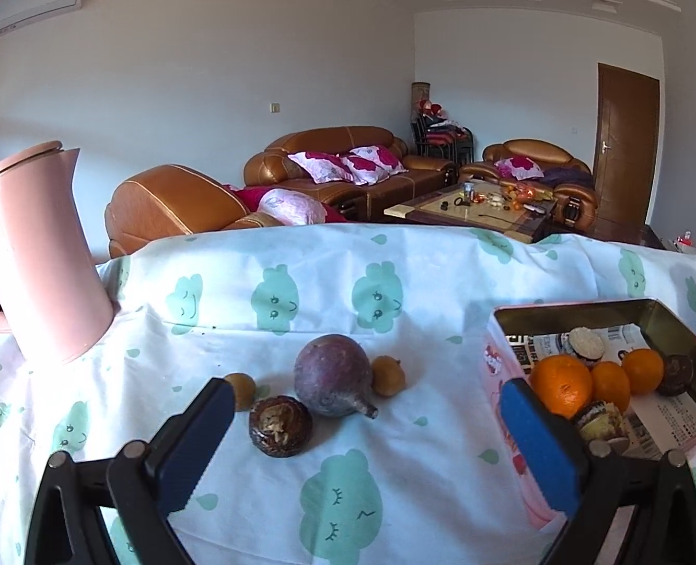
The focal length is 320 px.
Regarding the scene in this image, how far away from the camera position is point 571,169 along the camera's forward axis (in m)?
2.716

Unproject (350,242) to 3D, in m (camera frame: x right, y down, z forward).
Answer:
(0.002, -0.036, 0.288)

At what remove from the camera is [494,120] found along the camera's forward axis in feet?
11.592

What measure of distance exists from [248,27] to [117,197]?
1901mm

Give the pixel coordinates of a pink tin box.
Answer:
[673,334]

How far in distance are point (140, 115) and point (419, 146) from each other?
10.798 feet

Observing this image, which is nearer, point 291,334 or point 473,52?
point 291,334

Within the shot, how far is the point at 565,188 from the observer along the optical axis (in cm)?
254.7

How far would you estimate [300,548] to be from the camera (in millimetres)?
114

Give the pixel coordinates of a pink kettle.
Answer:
[31,251]

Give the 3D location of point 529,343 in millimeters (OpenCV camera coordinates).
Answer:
(144, 49, 222)

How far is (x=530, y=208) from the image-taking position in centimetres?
170.5

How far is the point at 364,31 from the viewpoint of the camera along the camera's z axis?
9.591 ft

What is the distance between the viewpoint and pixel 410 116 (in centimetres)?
401.3

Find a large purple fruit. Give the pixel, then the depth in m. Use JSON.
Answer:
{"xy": [332, 375], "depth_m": 0.170}

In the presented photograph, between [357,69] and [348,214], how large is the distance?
7.076ft

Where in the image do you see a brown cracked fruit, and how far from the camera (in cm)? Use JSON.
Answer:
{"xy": [280, 425], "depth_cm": 16.1}

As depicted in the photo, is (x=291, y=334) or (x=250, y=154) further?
(x=250, y=154)

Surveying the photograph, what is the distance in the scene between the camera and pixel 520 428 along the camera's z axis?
0.082m

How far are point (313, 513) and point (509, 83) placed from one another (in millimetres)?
4597
